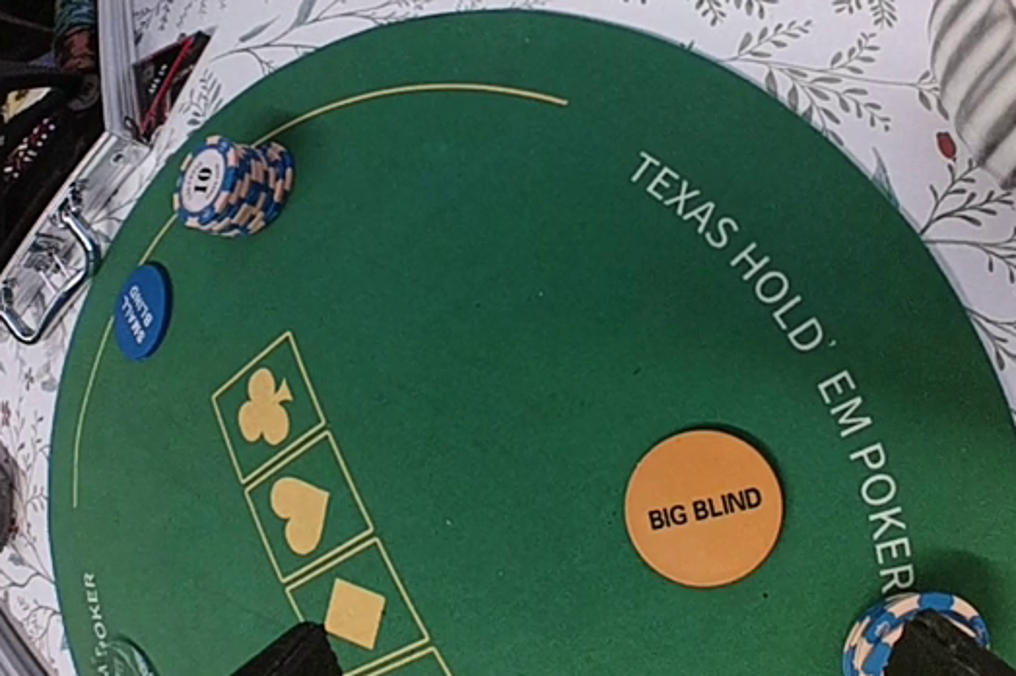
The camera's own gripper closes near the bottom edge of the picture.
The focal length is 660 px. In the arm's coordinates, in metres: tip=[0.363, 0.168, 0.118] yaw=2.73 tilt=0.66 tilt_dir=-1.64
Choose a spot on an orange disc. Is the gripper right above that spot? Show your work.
Orange disc: pixel (706, 504)
Where the gripper would land: (702, 550)
Gap right in the picture ≈ 0.001 m
Gap up in the picture ≈ 0.015 m
Picture right, in the arm's axes = (cos(yaw), sin(yaw)) = (cos(2.73), sin(2.73)) = (-0.916, 0.400)
Picture up, in the arm's axes = (-sin(yaw), cos(yaw)) = (-0.400, -0.916)
Move = gap right * picture right + gap up * picture up = 0.001 * (-0.916, 0.400) + 0.015 * (-0.400, -0.916) = (-0.007, -0.013) m
Target = tip + move = (0.363, 0.168) + (-0.007, -0.013) = (0.356, 0.155) m
Length of the move = sqrt((-0.007)^2 + (-0.013)^2) = 0.015 m
Lined up (within 0.02 m)? 0.015 < 0.02, so yes
